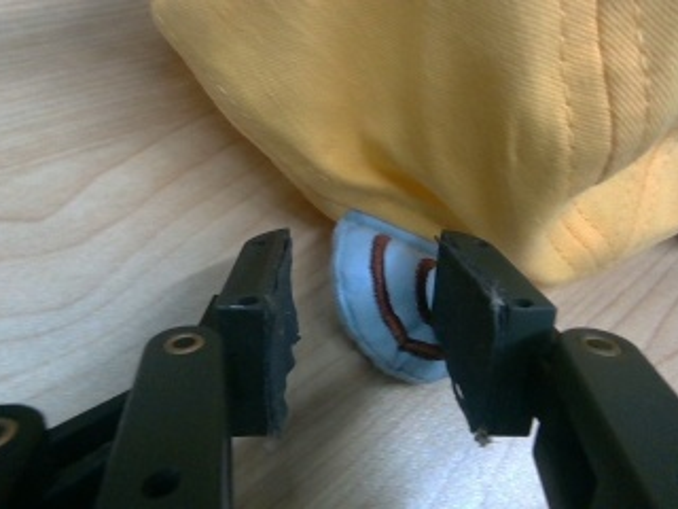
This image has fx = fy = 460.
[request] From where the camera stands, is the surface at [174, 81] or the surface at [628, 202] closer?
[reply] The surface at [628, 202]
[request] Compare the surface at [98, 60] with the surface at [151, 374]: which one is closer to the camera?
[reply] The surface at [151, 374]
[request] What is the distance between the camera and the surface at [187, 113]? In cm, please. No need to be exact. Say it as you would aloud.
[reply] Fourteen centimetres
